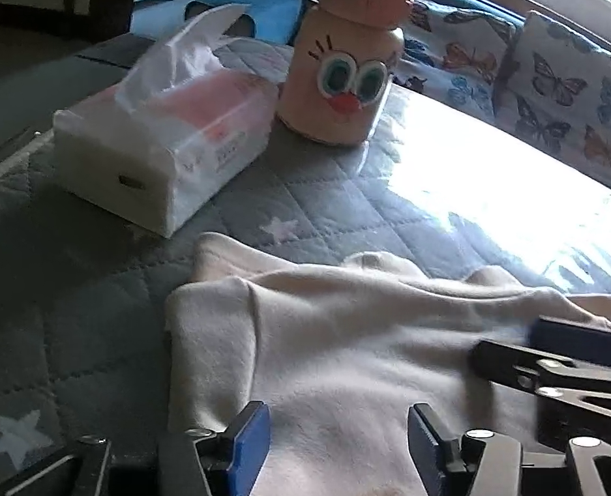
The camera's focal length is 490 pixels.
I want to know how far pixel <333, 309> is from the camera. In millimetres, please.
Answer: 210 millimetres
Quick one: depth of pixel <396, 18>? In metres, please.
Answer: 0.316 metres
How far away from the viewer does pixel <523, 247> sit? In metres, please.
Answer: 0.348 metres
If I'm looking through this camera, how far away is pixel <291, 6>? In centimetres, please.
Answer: 138.7 centimetres
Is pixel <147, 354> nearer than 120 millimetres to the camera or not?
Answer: nope
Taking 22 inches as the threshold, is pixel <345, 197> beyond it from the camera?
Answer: nope
